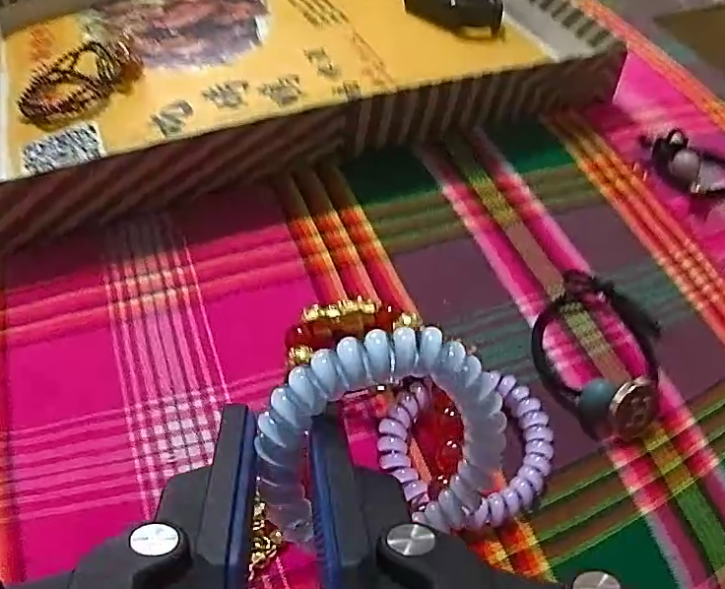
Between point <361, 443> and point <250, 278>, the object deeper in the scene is point <250, 278>.
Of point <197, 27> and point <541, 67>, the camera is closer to point <541, 67>.
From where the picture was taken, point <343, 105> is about 23.0 cm away.
